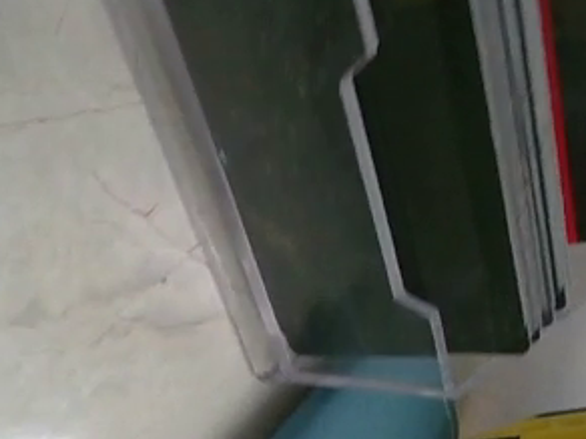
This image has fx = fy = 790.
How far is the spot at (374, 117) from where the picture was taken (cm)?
Depth: 14.7 cm.

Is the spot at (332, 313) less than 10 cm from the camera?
no

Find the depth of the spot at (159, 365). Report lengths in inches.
About 6.8 in from the camera.

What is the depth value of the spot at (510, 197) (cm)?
Close to 15.0 cm.

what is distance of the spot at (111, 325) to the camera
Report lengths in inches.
Maybe 6.4 in.

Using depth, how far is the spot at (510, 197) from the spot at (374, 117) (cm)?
Around 3.0 cm.

